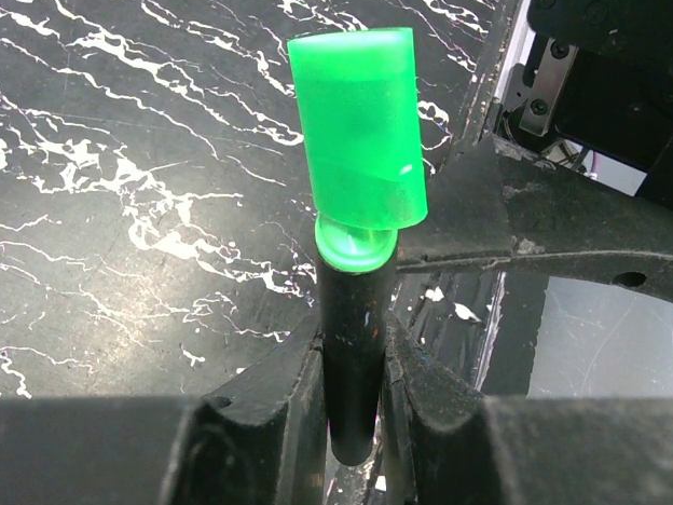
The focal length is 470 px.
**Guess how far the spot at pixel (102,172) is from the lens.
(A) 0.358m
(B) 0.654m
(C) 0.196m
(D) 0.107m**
(A)

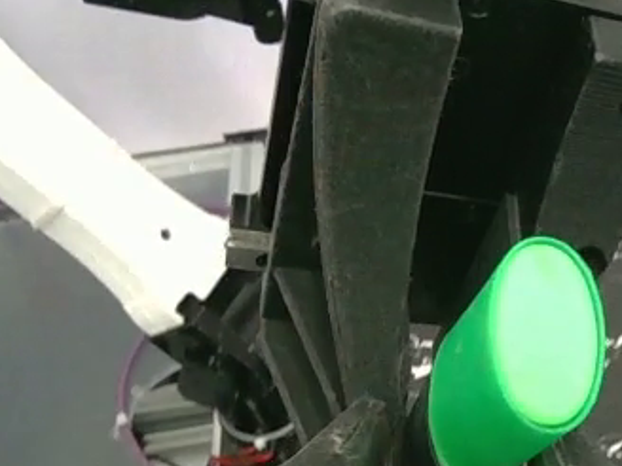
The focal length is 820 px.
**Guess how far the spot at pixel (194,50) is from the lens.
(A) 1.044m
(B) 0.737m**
(B)

